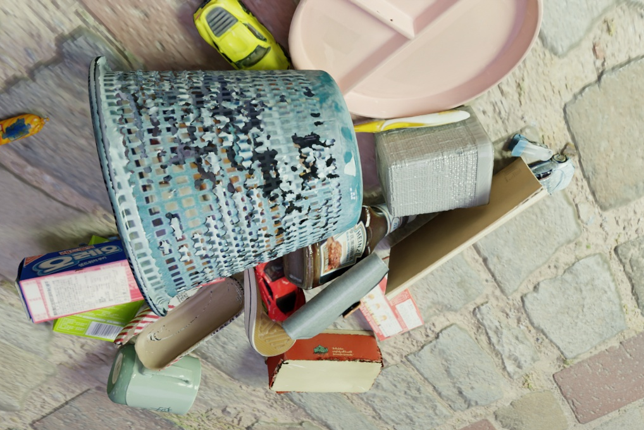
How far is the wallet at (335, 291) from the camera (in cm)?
66.5
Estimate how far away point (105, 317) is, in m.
0.706
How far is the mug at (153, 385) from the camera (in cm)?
79.9
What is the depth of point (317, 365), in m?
0.849
